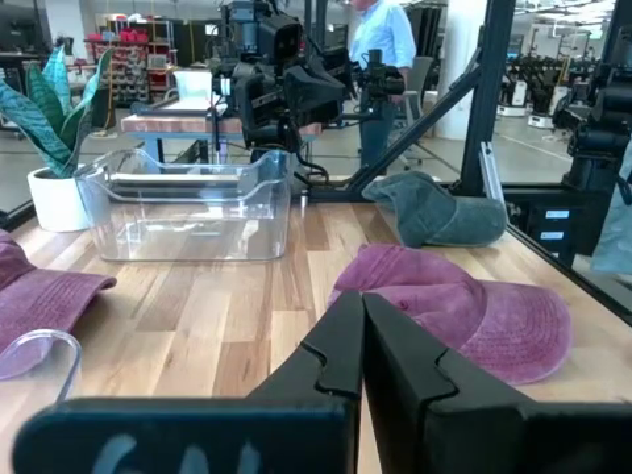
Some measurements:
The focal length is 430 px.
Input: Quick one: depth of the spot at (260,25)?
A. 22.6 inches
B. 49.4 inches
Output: A
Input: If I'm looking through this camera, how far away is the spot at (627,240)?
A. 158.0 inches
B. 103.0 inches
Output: B
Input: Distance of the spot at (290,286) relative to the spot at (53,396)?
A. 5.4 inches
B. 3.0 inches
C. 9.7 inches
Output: C
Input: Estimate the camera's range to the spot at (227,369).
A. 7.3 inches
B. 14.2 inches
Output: B
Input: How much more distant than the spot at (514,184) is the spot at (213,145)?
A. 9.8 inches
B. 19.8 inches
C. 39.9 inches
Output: C
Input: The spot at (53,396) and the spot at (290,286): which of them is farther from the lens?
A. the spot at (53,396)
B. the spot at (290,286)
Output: B
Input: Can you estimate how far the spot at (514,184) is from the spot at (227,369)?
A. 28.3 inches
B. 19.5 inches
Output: A
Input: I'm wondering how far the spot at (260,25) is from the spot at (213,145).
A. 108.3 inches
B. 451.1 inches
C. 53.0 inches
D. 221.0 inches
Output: C
